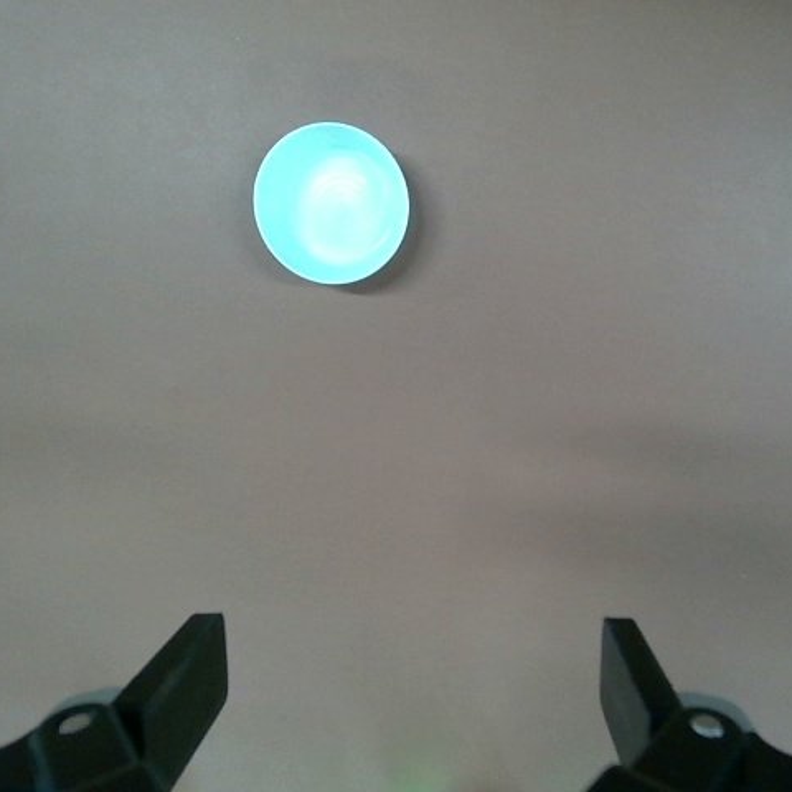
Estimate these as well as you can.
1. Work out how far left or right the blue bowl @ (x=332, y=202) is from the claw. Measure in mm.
left by 93 mm
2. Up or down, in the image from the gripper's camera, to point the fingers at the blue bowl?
up
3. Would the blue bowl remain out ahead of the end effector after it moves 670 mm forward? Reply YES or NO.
NO
